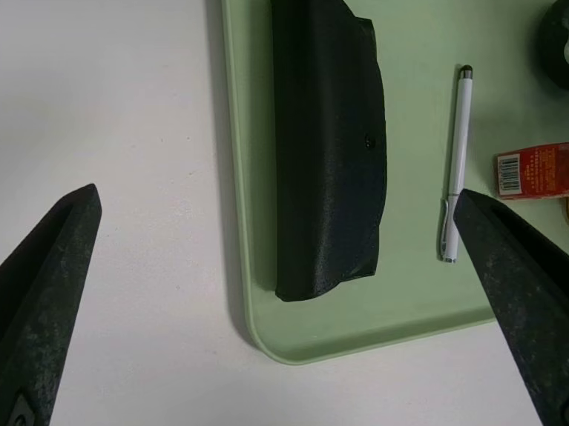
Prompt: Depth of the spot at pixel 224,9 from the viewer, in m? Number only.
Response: 0.271

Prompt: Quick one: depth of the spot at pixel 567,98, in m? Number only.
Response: 0.403

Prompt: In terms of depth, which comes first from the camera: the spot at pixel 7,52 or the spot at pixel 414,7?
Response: spot at pixel 7,52

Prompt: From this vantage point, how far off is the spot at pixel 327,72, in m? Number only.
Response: 0.259

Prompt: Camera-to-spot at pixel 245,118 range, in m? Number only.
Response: 0.281

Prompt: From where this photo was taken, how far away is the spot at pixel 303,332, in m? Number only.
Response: 0.297

